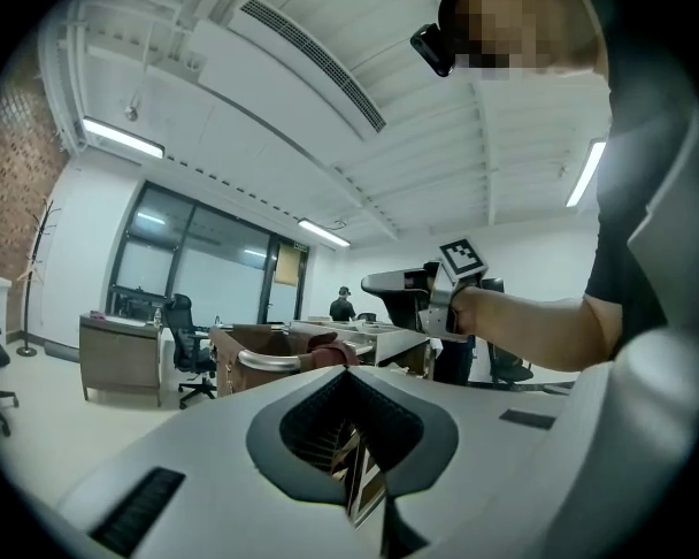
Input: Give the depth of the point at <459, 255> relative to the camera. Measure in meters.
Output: ~0.22 m
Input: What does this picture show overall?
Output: A fisheye view from a gripper shows a bright office-like room with desks, chairs and large windows, where a person nearby holds a device with a black-and-white square marker.
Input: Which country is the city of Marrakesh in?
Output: Marrakesh is in Morocco.
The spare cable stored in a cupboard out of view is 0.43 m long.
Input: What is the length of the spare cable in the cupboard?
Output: The spare cable is 0.43 m long.
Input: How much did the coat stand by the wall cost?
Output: Can't tell from the photo.
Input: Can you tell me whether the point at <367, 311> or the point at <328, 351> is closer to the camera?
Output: the point at <328, 351>
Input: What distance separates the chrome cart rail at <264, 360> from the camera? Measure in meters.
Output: ~0.25 m
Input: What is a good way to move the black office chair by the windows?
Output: Hold it by the backrest and roll it slowly on its wheels.
